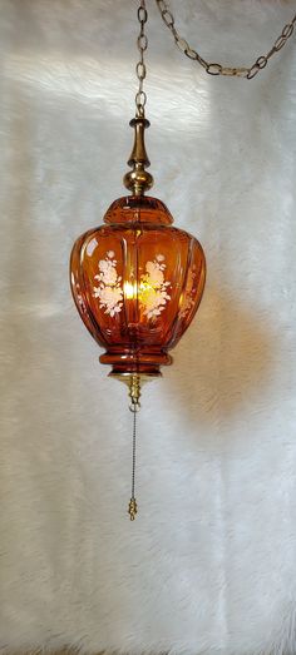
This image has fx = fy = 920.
(1) Does the orange glass globe @ x=137, y=284 stretch wider than 0.1m? (yes/no)
Solution: yes
(2) longest dimension the pull chain @ x=134, y=410
(in m) Just the number.
Solution: 0.28
(3) Could you estimate how far the orange glass globe @ x=137, y=284 is from the camera (m)? Just the number.
Solution: 1.67
(4) what is distance of the pull chain @ x=134, y=410 to the camera
(in m) Just the number.
Solution: 1.85
